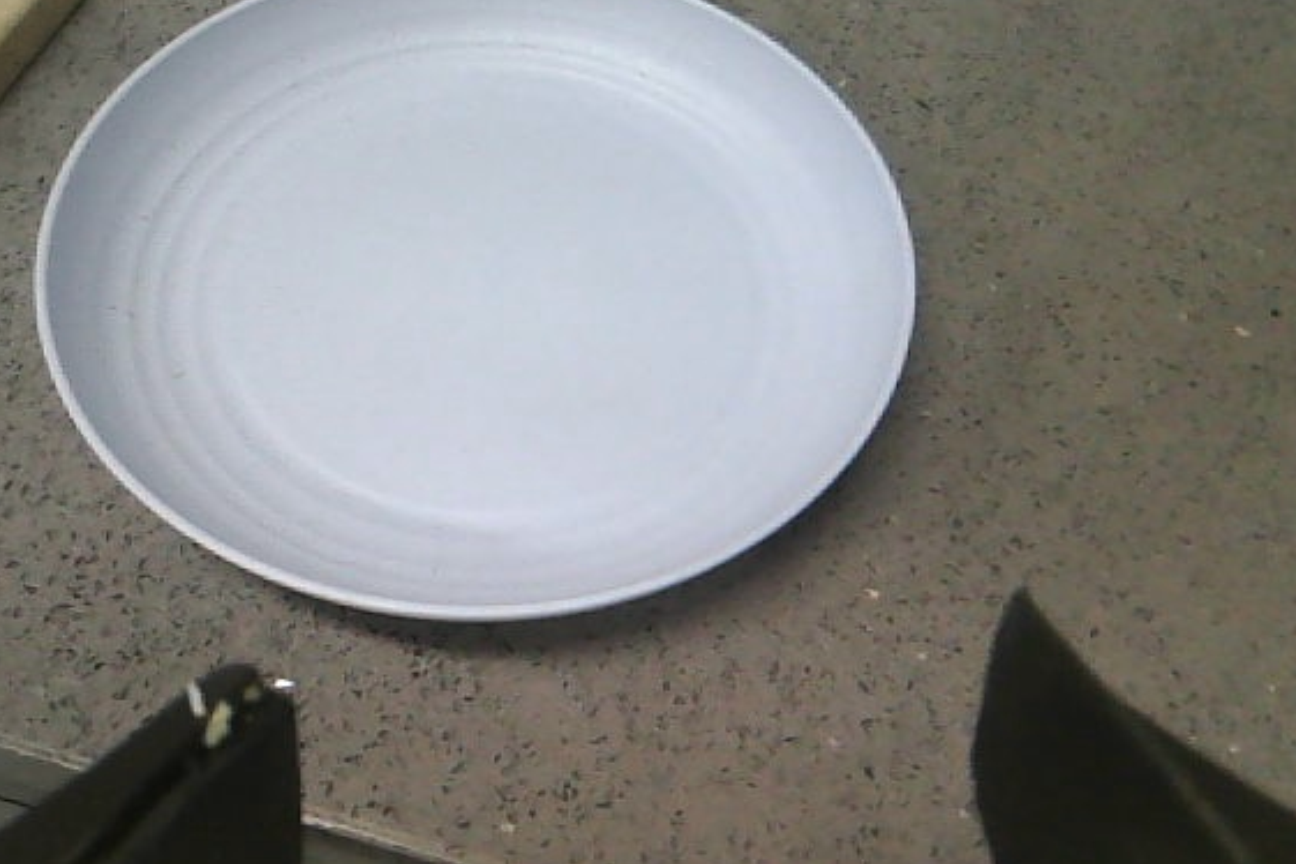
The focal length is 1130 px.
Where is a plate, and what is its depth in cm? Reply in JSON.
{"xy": [472, 285], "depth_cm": 32.5}
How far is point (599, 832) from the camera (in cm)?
24.9
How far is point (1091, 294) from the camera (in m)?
0.34
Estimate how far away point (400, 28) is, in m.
0.36
